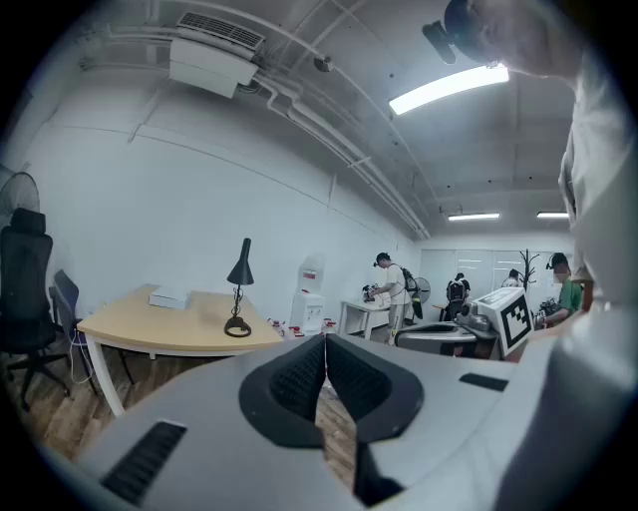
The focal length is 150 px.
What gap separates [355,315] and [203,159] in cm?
319.8

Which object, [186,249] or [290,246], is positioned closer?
[186,249]

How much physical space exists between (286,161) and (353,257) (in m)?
1.843

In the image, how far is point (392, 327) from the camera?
2027mm

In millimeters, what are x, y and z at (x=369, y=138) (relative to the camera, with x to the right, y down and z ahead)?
(929, -2276, 2375)

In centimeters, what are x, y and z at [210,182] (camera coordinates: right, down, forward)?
(-110.2, -74.7, 121.7)

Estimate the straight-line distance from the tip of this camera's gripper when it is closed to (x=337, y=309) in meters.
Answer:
2.425

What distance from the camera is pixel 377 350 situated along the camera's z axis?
3.22 inches

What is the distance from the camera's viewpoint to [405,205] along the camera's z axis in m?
2.801

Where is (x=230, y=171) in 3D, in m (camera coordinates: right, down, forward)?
(-0.957, -0.908, 1.330)

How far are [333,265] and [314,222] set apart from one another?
28.70 inches

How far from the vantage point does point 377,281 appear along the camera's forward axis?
316.9 cm

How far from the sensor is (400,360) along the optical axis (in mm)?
64

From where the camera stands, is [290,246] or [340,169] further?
[340,169]

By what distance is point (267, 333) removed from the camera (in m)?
0.765

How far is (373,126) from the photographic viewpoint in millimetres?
2120

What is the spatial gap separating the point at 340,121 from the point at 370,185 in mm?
1201

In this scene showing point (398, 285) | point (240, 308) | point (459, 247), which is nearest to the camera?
point (240, 308)

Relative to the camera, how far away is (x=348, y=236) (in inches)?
98.74

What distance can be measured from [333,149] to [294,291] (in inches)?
77.34

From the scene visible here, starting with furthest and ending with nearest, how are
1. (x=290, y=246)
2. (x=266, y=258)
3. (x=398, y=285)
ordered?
1. (x=398, y=285)
2. (x=290, y=246)
3. (x=266, y=258)

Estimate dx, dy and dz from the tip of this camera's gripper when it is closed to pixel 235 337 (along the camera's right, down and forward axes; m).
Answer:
(-0.424, 0.345, 0.515)

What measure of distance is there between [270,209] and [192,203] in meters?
0.821

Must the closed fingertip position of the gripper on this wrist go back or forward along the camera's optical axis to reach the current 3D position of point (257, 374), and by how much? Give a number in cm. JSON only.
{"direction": "back", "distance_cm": 5.2}

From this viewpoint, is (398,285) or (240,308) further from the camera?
(398,285)

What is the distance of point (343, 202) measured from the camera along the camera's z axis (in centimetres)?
242.2

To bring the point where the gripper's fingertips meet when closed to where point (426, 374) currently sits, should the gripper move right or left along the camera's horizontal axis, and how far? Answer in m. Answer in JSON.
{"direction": "right", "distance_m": 0.042}
